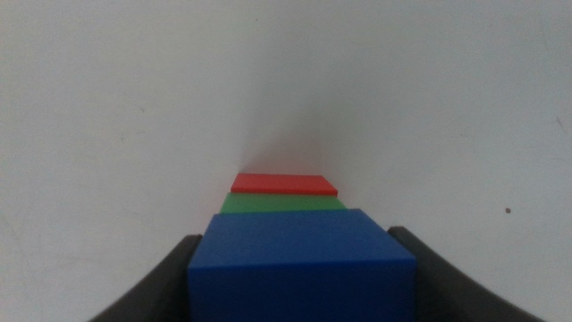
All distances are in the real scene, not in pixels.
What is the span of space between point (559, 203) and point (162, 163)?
0.25 m

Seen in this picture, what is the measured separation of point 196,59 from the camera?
23.5cm

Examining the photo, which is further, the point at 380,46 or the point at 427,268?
the point at 380,46

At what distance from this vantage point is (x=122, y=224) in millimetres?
240

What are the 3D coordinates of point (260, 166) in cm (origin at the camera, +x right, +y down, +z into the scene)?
(-1.5, 0.3, 24.3)

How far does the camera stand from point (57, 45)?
22.8cm

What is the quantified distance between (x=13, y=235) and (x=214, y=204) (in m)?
0.12

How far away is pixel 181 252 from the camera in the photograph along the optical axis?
0.10 metres

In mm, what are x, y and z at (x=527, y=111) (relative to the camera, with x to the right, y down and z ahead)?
(151, -31, 254)

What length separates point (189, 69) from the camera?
0.770 ft

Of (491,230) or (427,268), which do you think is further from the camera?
(491,230)

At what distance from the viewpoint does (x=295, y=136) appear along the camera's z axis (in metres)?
0.24

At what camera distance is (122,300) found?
0.275 feet

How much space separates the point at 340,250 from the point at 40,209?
200mm

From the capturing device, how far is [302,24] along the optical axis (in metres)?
0.24

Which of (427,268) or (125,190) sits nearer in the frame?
(427,268)

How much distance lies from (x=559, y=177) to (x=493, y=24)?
0.10 metres
